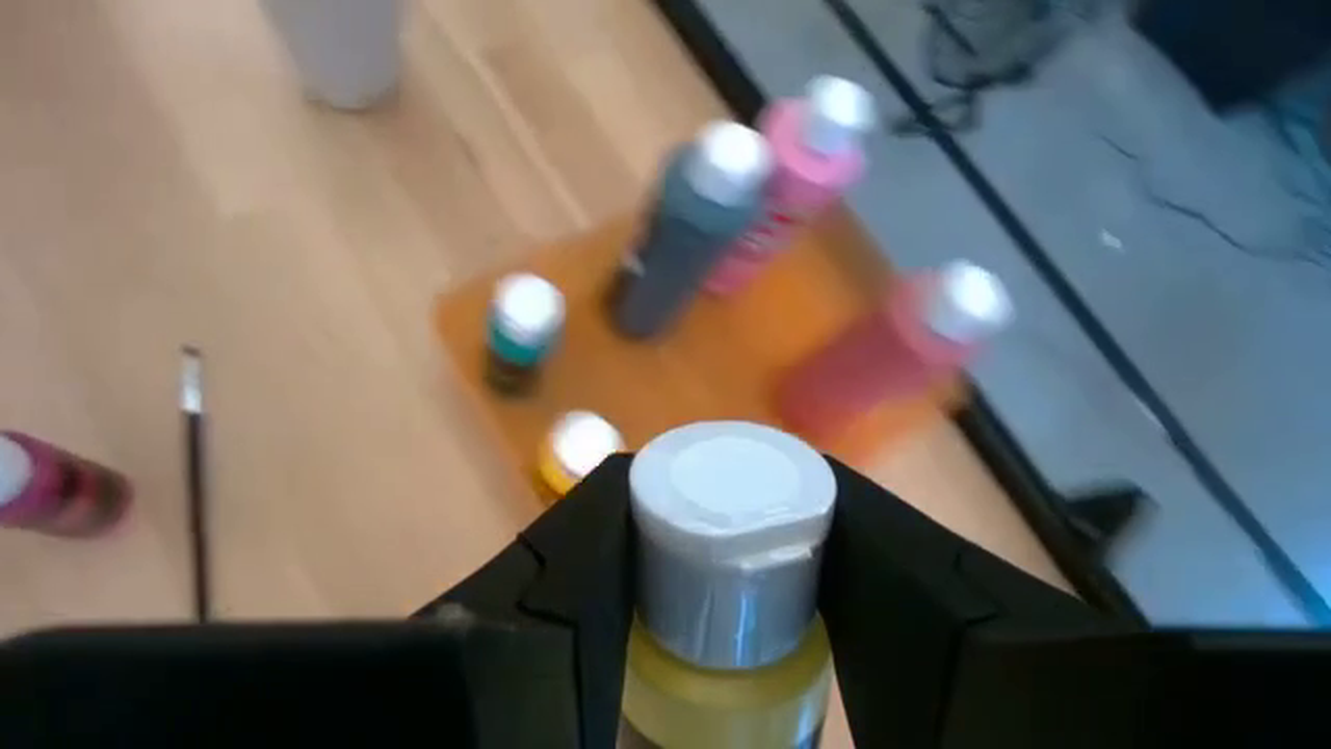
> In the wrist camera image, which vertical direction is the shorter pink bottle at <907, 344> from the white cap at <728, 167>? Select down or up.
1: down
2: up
1
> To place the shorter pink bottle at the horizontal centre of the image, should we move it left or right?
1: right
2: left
2
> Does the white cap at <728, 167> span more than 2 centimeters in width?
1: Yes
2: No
1
